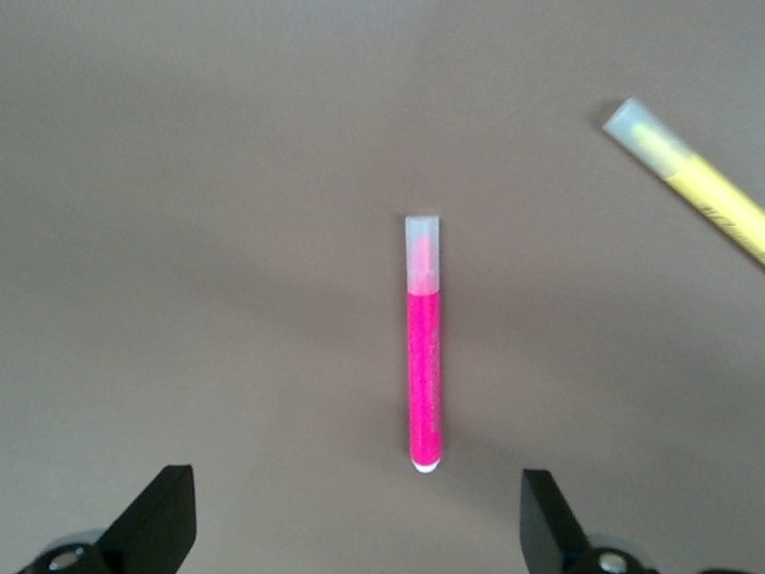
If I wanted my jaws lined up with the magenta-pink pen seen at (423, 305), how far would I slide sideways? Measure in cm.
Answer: Best guess: 2.3 centimeters to the right.
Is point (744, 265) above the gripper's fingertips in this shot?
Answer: Yes.
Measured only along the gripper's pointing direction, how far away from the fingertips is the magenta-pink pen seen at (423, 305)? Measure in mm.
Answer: Something like 103 millimeters.
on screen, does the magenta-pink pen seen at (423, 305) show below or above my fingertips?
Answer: In the photo, the magenta-pink pen seen at (423, 305) is above the fingertips.
